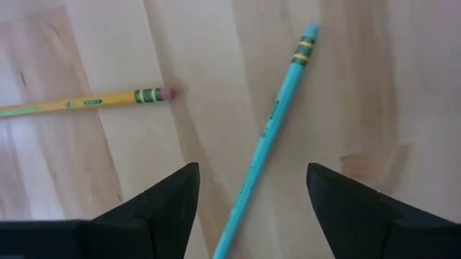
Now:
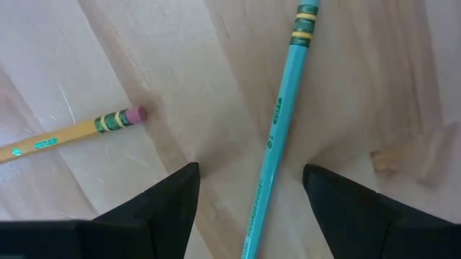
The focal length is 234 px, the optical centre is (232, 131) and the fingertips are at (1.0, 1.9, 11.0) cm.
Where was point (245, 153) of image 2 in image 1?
[243, 139]
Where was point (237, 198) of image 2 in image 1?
[230, 176]
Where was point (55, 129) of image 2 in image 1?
[101, 92]
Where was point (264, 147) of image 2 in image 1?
[259, 136]
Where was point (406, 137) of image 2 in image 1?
[370, 149]
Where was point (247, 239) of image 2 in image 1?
[232, 211]
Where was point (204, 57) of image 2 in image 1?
[226, 60]
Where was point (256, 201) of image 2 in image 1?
[245, 180]
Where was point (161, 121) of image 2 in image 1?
[184, 103]
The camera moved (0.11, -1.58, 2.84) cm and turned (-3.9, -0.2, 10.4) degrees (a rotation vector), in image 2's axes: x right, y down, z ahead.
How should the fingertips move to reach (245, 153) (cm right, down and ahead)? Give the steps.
In image 1: (243, 139)
Lens distortion: small
Corrected for the turn = (243, 139) rotated by (3.9, 0.2, -10.4) degrees = (244, 121)
Shift in y = 121 − 153 = -32 px
Pixels from centre = 121 − 131 = -10 px
Depth = (focal length × move down − pixels from centre × move ahead) / shift = (234 × (-1.58) − (-10) × 2.84) / (-32) = (-369.72 − (-28.4)) / (-32) = -341.32 / (-32) = 10.7 cm
Right of the camera = (x − centre x) × depth / focal length = (245 − 232) × 10.7 / 234 = 0.6 cm
Down from the camera = (y − centre y) × depth / focal length = (153 − 131) × 10.7 / 234 = 1.0 cm
From the fingertips = (right, down, depth) − fingertips = (0.6, 1.0, 10.7) − (1.0, 1.9, 11.0) = (-0.4, -0.9, -0.3) cm
Is that point where the fingertips would close? yes
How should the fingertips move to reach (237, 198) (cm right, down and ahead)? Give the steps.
In image 1: (230, 176)
Lens distortion: small
Corrected for the turn = (230, 176) rotated by (3.9, 0.2, -10.4) degrees = (237, 159)
Shift in y = 159 − 198 = -39 px
Pixels from centre = 159 − 131 = 28 px
Depth = (focal length × move down − pixels from centre × move ahead) / shift = (234 × (-1.58) − 28 × 2.84) / (-39) = (-369.72 − 79.52) / (-39) = -449.24 / (-39) = 11.5 cm
Right of the camera = (x − centre x) × depth / focal length = (237 − 232) × 11.5 / 234 = 0.2 cm
Down from the camera = (y − centre y) × depth / focal length = (198 − 131) × 11.5 / 234 = 3.3 cm
From the fingertips = (right, down, depth) − fingertips = (0.2, 3.3, 11.5) − (1.0, 1.9, 11.0) = (-0.8, 1.4, 0.5) cm
Is that point where the fingertips would close? maybe
